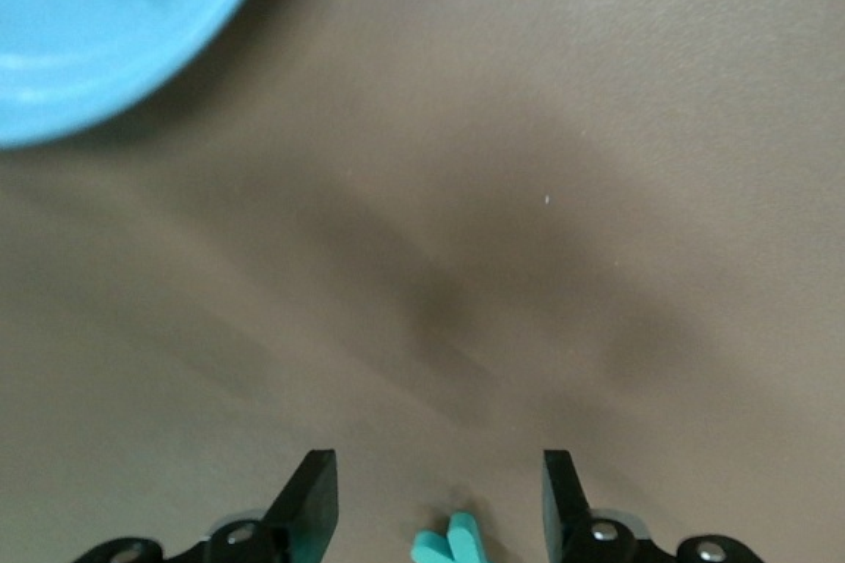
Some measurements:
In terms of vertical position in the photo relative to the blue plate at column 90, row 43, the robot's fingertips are further down.
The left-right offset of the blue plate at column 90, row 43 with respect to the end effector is 87 millimeters left.
